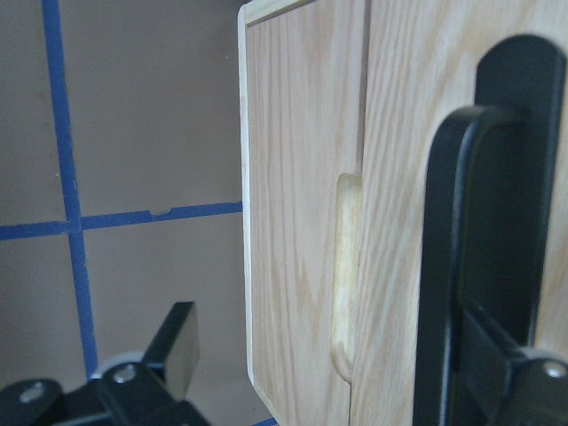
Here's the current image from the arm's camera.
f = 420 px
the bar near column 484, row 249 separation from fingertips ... 6.3 cm
